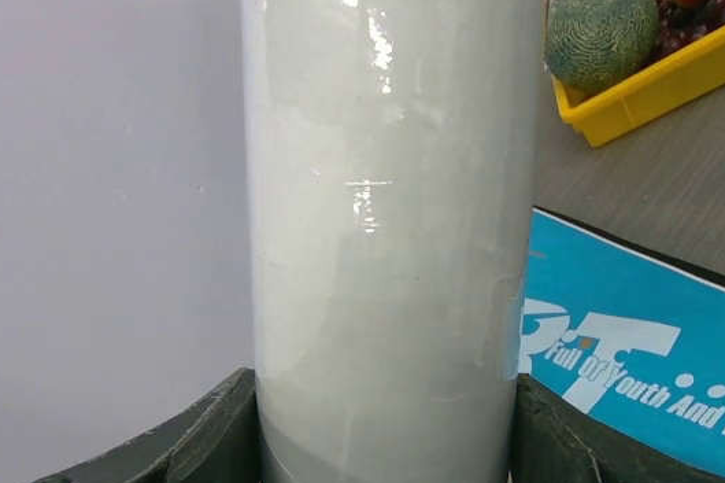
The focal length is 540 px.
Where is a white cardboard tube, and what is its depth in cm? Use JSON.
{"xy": [392, 95], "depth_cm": 9.0}
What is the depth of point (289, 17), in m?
0.090
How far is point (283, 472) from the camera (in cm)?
11.5
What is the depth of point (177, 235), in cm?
65.8
